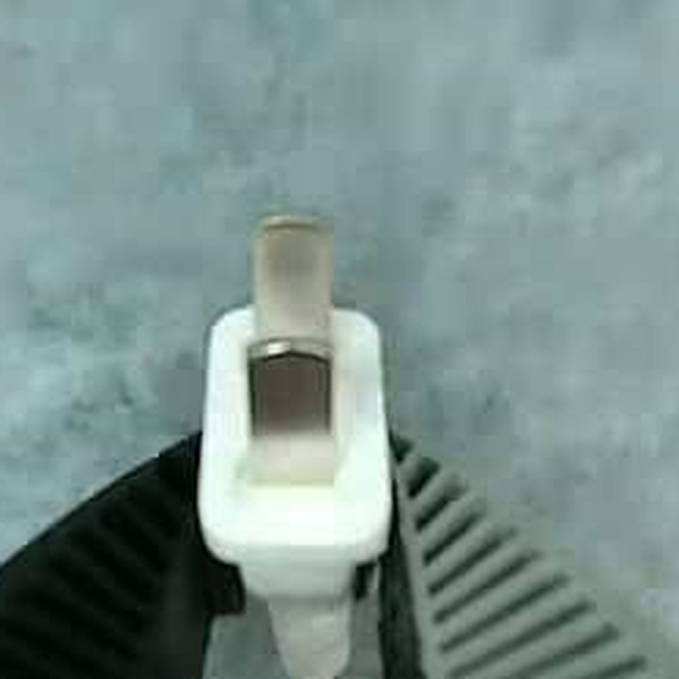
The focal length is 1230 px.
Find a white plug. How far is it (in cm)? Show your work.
Location: (294, 444)
Opposite edges: (203, 450), (387, 450)
Span in pixels = 387 - 203 = 184 px
Real span ≈ 1.6 cm
Depth = focal length * real span / span in pixels = 1230 * 1.6 / 184 = 10.7 cm
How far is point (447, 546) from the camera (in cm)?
10.5
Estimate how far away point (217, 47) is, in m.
0.105
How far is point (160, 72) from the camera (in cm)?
10.6
